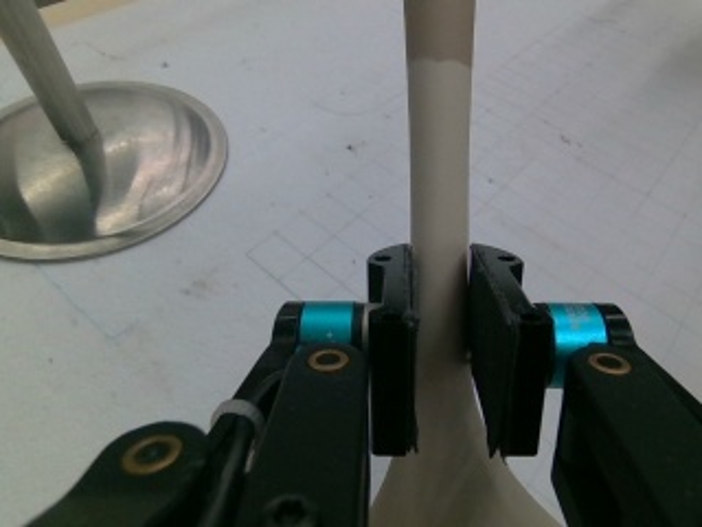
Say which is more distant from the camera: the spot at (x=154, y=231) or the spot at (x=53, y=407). The spot at (x=154, y=231).
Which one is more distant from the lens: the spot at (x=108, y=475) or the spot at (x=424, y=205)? The spot at (x=424, y=205).
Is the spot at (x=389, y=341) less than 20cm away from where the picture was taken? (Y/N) Y.
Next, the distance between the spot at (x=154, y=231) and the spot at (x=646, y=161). 30.6cm.
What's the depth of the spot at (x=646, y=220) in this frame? 26.8cm.
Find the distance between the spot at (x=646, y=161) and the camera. 30.1cm.
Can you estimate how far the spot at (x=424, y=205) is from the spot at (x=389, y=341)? 3.2cm.
